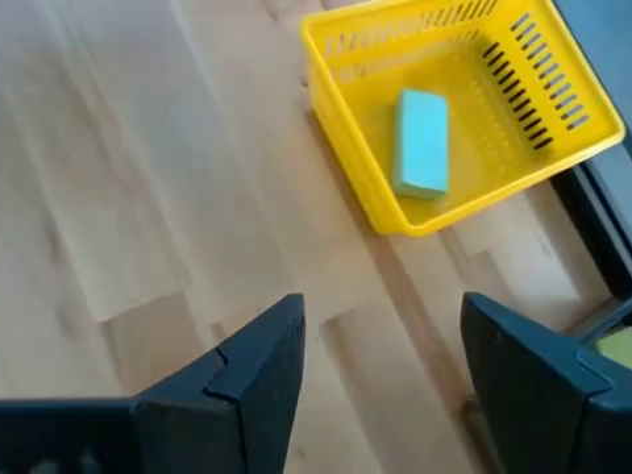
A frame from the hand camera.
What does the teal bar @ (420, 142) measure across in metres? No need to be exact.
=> 0.03
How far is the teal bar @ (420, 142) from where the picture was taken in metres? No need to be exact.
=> 0.24
